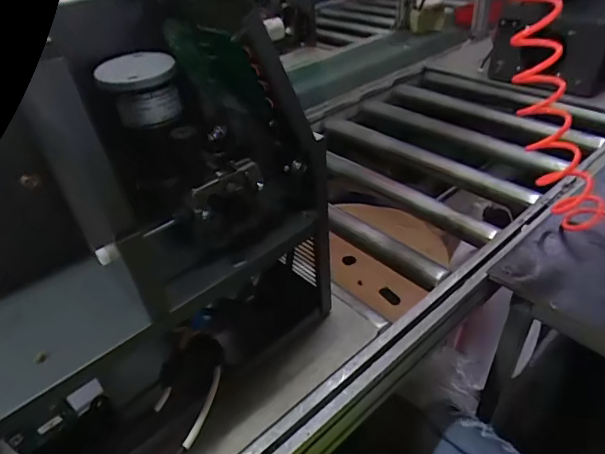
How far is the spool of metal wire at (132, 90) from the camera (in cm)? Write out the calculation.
Edge pixels: (92, 74), (176, 74)
Physical size ≈ 8.0 cm
Size in the image = 176 − 92 = 84 px
Focal length ≈ 430 px
Distance = focal length × physical size ÷ size in the image = 430 × 8.0 ÷ 84 = 41.0 cm
